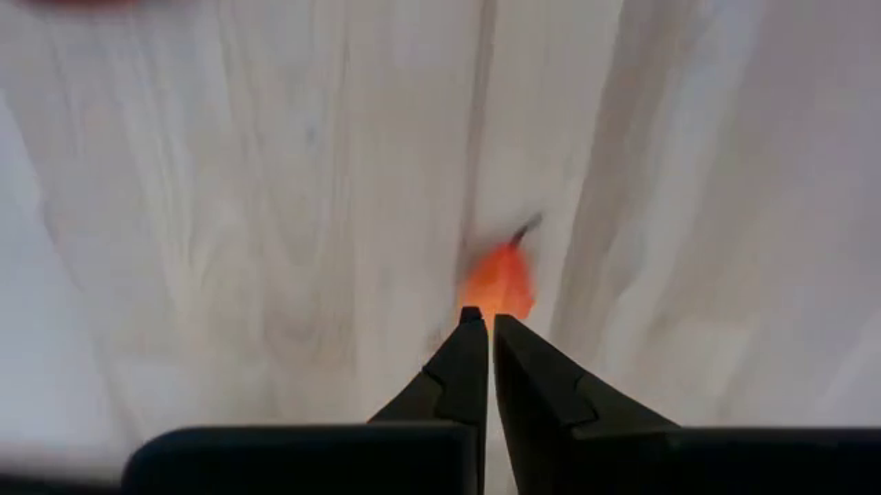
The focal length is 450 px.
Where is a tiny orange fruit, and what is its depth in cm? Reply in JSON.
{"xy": [499, 281], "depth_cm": 20.7}
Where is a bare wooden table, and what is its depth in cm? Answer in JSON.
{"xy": [248, 206], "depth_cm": 19.9}
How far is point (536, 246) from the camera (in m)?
0.20
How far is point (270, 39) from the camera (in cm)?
16.3
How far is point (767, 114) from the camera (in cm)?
16.2
